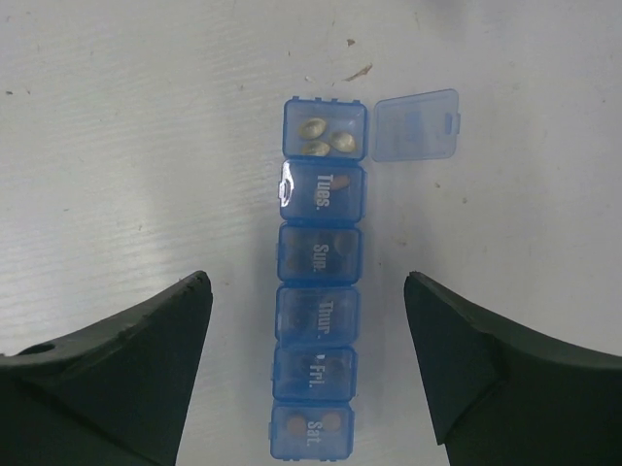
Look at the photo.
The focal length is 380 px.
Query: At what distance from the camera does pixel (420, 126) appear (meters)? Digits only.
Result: 0.194
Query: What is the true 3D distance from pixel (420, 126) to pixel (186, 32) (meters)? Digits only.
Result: 0.127
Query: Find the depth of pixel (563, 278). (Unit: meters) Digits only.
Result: 0.203
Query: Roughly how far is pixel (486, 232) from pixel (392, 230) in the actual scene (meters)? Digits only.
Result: 0.051
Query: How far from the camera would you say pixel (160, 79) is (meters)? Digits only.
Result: 0.188
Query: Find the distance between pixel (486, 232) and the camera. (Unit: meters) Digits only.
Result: 0.200
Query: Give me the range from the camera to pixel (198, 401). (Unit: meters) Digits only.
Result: 0.197
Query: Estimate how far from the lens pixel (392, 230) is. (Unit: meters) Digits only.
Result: 0.197
